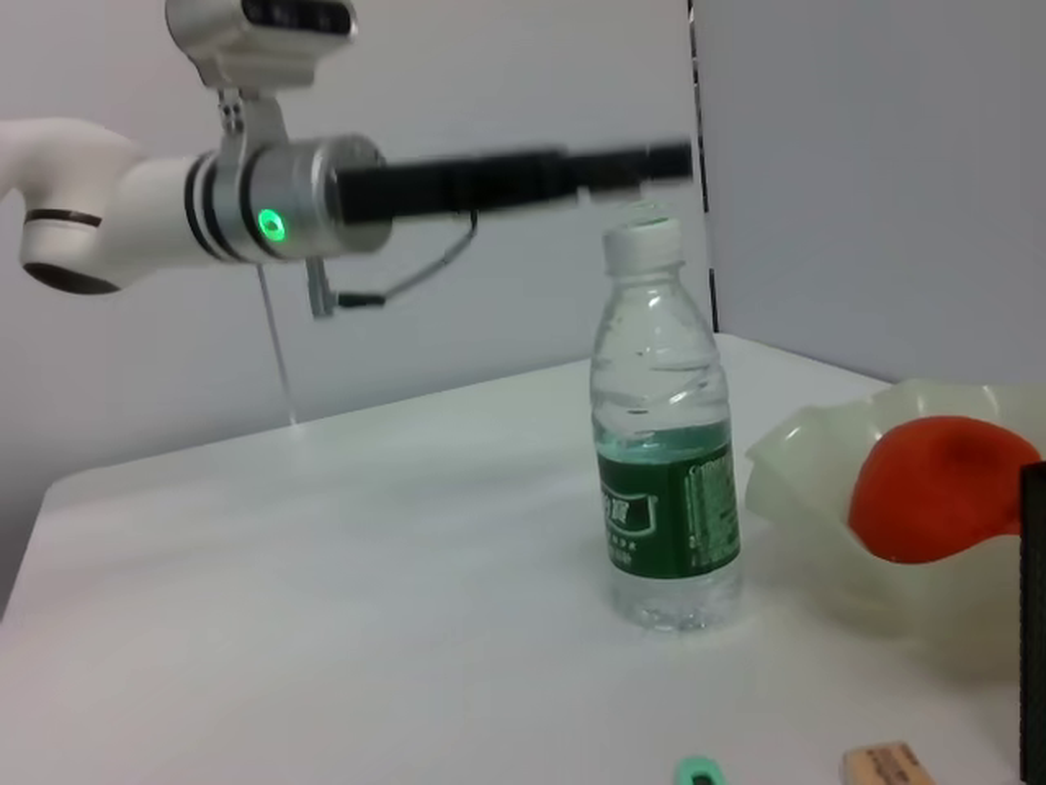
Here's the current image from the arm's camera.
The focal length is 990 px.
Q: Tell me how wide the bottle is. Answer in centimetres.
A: That'd be about 5.7 cm.
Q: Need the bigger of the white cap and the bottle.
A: The bottle comes out bigger.
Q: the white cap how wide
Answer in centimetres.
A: Somewhere near 2.0 cm.
